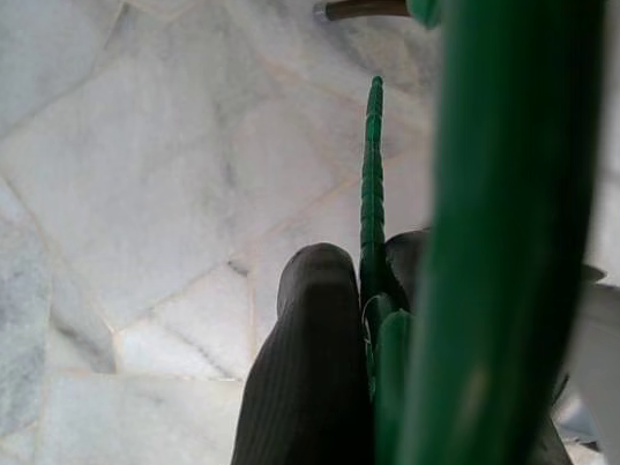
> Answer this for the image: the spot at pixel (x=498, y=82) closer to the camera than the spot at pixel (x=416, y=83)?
Yes.
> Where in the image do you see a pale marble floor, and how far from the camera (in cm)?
(x=134, y=152), 66.5 cm
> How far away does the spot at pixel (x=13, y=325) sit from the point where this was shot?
Approx. 69.9 cm.
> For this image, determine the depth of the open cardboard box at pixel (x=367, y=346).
Not visible.
